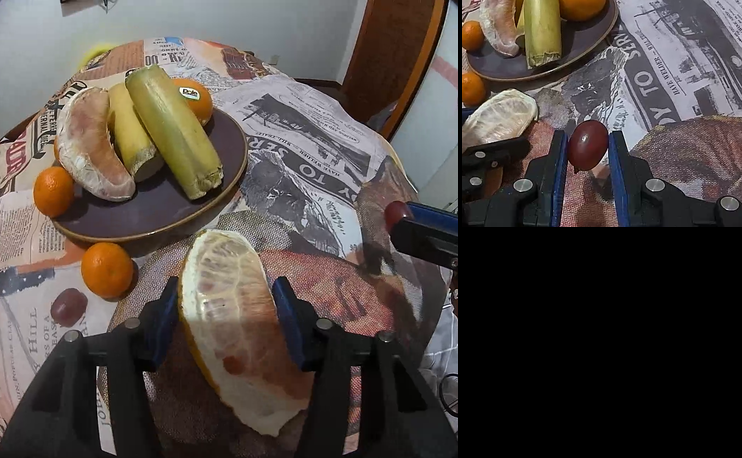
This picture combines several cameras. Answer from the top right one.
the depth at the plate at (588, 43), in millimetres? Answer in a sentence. The estimated depth of the plate at (588, 43) from the camera is 242 mm.
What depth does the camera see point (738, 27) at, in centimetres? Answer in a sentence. The camera is separated from point (738, 27) by 24.0 cm.
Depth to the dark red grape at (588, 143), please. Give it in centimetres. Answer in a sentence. From the viewpoint of this photo, the dark red grape at (588, 143) is 12.1 cm away.
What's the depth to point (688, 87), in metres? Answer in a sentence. In this image, the depth of point (688, 87) is roughly 0.198 m.
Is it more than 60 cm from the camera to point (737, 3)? no
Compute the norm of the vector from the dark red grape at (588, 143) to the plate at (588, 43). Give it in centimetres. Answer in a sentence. As the crow flies, the dark red grape at (588, 143) to the plate at (588, 43) is 14.9 cm.
